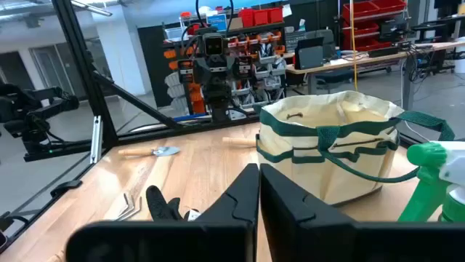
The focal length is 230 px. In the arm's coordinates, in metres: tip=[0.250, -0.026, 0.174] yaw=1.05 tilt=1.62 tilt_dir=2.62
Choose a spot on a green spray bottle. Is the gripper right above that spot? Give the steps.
Green spray bottle: at (438, 156)
Spot straight below the gripper: below the image
Gap right in the image ≈ 0.110 m
Gap up in the image ≈ 0.031 m
Image right, in the arm's axes = (cos(yaw), sin(yaw)) = (cos(1.05), sin(1.05)) = (0.498, 0.867)
Image up, in the arm's axes = (-sin(yaw), cos(yaw)) = (-0.867, 0.498)
Move = gap right × image right + gap up × image up = 0.110 × (0.498, 0.867) + 0.031 × (-0.867, 0.498) = (0.028, 0.111) m
New position = tip + move = (0.250, -0.026) + (0.028, 0.111) = (0.278, 0.085) m
Length of the move = √(0.028² + 0.111²) = 0.114 m
Lined up (within 0.02 m)? 0.114 ≥ 0.02, so no
